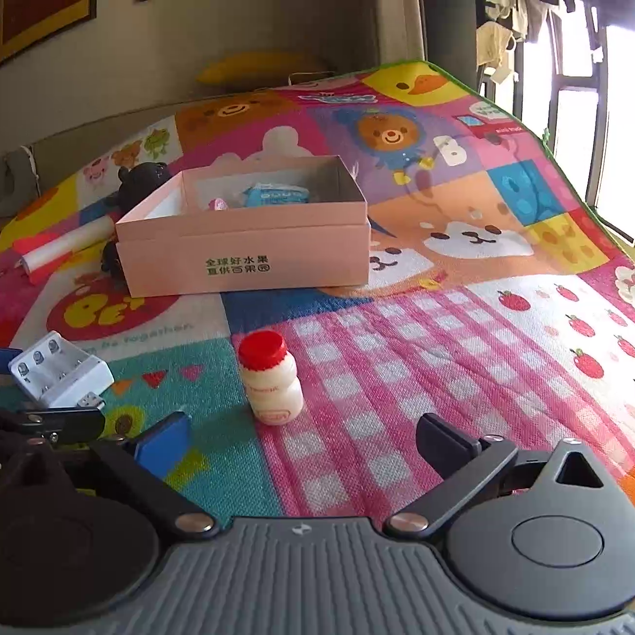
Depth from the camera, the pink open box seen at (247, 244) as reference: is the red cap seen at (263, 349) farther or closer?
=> closer
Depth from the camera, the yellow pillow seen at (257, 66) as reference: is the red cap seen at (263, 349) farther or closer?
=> closer
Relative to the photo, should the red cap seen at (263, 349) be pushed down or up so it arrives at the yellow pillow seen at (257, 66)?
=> up
